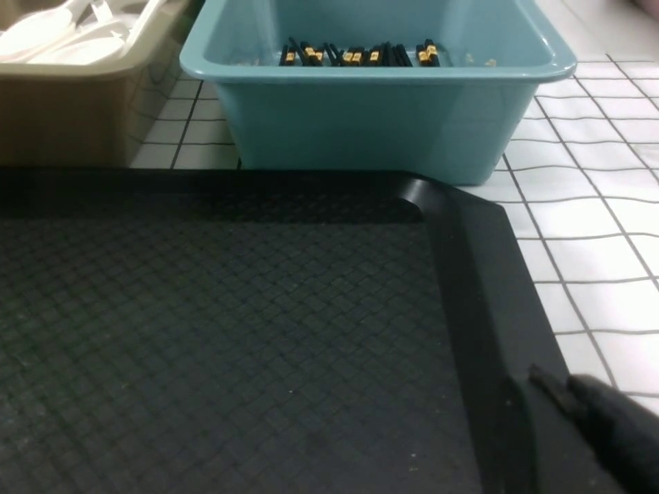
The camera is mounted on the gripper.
> How far is point [216, 353] located from point [161, 195]?
[a] 14.5 centimetres
[b] 26.9 centimetres
a
> I want to know how far point [574, 381] is from the camera.
[a] 10.5 centimetres
[b] 18.0 centimetres
a
> Find the distance between point [574, 381] and point [173, 90].
[a] 23.5 centimetres
[b] 107.4 centimetres
[c] 229.9 centimetres
[d] 50.2 centimetres
d
> How far back is point [161, 195] relative to point [216, 353], as seen by the camera?
[a] 10.4 centimetres
[b] 6.5 centimetres
a
> distance from point [14, 350] to point [152, 226]?
[a] 7.3 centimetres
[b] 11.3 centimetres
[c] 27.0 centimetres
[d] 17.4 centimetres
b
> What distance separates point [173, 90] from the camera?
[a] 84.2 centimetres
[b] 54.7 centimetres
b
> camera to point [152, 226] distance pls
[a] 38.7 centimetres
[b] 18.8 centimetres
a
